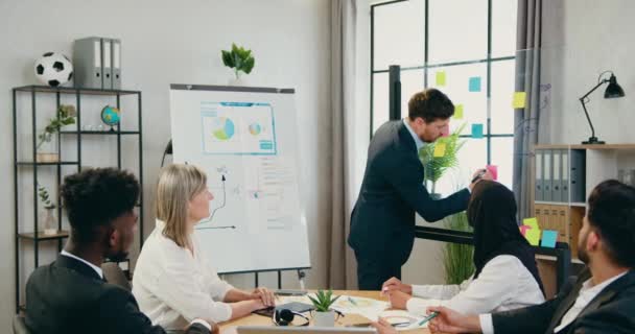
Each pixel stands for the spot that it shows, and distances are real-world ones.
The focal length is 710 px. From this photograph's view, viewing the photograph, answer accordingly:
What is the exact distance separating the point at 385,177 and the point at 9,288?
2528 mm

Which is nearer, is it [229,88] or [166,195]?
[166,195]

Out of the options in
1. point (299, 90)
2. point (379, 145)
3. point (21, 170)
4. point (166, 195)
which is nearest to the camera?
point (166, 195)

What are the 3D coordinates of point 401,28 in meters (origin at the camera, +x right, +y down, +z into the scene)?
(0.71, -1.17, 6.02)

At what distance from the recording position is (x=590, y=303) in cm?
201

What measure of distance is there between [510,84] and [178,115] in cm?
239

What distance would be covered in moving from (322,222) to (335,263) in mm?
375

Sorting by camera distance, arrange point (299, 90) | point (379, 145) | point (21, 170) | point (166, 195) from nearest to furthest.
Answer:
point (166, 195) → point (379, 145) → point (21, 170) → point (299, 90)

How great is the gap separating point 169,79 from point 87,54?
31.2 inches

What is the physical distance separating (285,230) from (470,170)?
137 centimetres

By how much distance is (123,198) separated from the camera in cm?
195

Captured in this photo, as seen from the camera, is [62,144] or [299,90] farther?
[299,90]

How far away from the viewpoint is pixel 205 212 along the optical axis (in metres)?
2.91

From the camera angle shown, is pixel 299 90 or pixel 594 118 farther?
pixel 299 90

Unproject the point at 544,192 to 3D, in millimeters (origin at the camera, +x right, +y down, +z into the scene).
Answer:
(1352, 152, 4242)

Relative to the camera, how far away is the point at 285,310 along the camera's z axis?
2621 mm

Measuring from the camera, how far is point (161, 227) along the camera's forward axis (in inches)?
110

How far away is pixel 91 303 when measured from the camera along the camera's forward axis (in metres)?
1.84

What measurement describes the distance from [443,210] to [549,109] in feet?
3.47

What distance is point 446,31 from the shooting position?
5648 millimetres

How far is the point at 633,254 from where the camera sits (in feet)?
6.38

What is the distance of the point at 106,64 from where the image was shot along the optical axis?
15.1 feet

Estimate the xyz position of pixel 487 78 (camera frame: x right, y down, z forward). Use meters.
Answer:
(1.05, -0.55, 4.41)
